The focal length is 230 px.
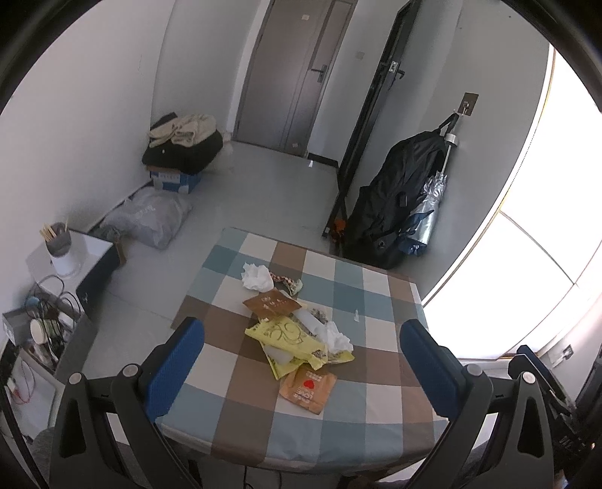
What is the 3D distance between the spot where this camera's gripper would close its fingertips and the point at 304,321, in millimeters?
180

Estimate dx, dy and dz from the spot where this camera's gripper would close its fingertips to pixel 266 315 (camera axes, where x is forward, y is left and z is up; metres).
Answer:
(0.168, 0.046, -0.044)

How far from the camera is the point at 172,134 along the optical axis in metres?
0.945

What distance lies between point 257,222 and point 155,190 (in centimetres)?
59.6

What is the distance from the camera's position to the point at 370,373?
306 millimetres

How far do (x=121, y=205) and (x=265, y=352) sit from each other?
3.500 feet

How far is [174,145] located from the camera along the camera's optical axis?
95.0cm

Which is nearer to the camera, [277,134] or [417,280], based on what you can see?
[417,280]

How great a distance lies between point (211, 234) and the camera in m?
1.078

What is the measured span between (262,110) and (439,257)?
7.775ft

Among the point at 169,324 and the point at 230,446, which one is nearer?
the point at 230,446

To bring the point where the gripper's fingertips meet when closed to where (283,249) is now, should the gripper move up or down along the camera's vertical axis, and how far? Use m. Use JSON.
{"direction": "up", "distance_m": 0.049}

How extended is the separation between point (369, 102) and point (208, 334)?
221.5 cm

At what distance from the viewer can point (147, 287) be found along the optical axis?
74.6cm

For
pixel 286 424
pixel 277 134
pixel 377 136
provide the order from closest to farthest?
pixel 286 424, pixel 377 136, pixel 277 134

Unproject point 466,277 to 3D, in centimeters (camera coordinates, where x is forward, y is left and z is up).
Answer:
(44.9, -39.6, -4.9)

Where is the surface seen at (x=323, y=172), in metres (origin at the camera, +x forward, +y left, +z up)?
(2.179, -0.224, 0.830)

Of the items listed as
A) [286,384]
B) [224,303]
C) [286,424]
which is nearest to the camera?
[286,424]

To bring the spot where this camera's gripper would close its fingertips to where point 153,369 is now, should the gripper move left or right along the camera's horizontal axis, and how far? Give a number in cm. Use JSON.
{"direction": "left", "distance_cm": 5.1}

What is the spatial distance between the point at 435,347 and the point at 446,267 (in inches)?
18.14

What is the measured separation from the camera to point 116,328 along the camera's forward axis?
1.903 ft

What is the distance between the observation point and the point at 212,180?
148.0 cm

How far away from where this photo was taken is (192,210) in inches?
46.00

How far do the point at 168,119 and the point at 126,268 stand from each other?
0.930 m

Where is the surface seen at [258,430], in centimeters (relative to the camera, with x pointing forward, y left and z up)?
(21.0, 4.9, -20.3)

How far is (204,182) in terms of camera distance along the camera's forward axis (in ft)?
4.709

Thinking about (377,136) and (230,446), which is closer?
(230,446)
